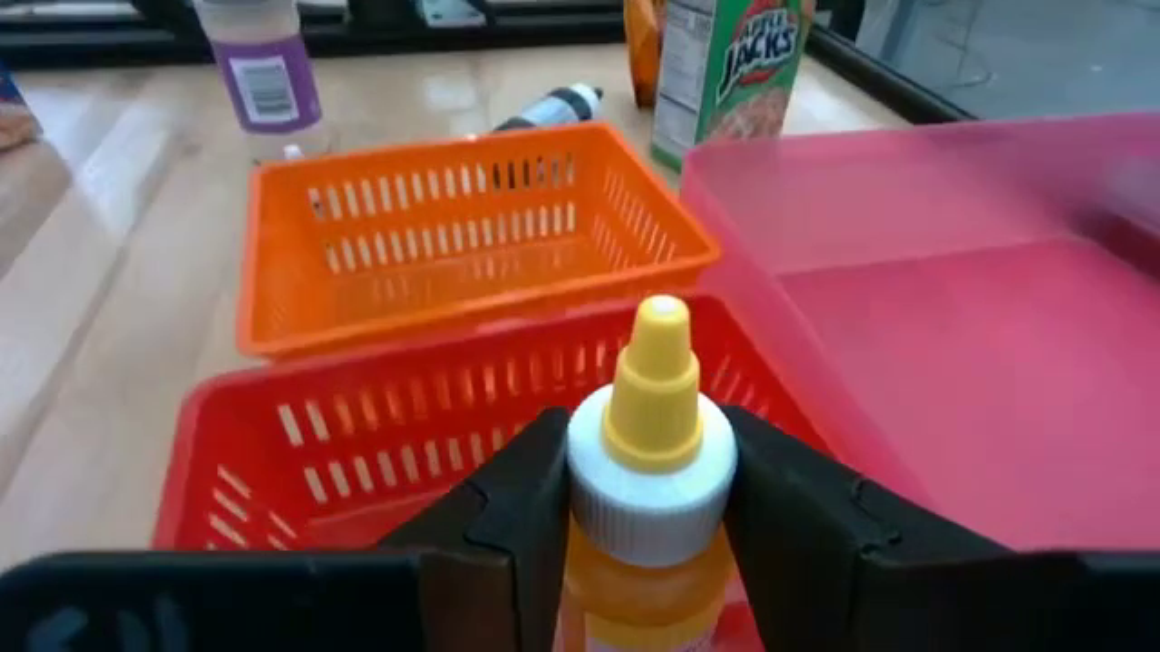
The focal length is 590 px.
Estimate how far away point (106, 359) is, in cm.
23.0
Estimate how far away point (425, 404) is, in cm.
17.2
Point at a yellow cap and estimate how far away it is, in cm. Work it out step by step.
Location: (649, 415)
Edges: (651, 297), (651, 471)
Size in pixels = 471 - 297 = 174 px
Real size ≈ 2.5 cm
Distance from the camera = focal length · real size / size in pixels = 590 · 2.5 / 174 = 8.5 cm
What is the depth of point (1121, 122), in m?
0.273
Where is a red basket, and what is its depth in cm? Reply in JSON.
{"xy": [323, 442], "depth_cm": 16.8}
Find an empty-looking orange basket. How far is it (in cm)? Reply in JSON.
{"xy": [417, 238], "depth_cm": 26.3}
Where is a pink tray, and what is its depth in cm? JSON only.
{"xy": [936, 274], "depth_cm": 28.8}
